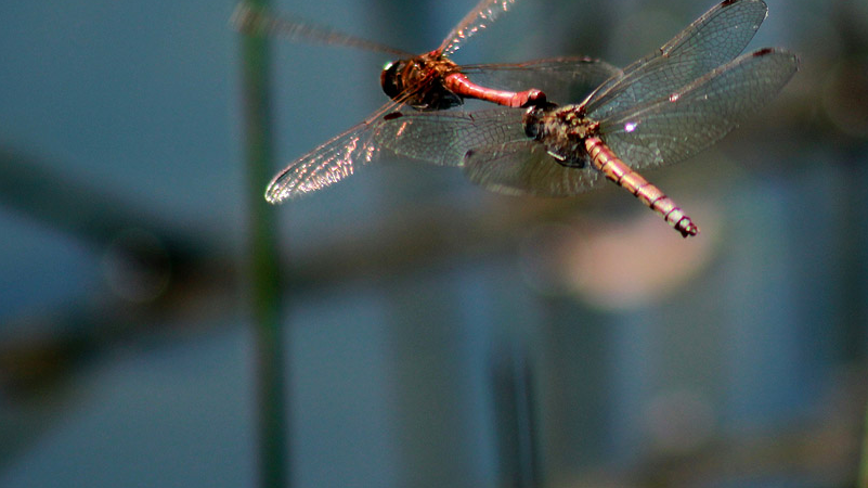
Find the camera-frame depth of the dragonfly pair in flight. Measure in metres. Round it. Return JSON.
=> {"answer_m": 0.19}
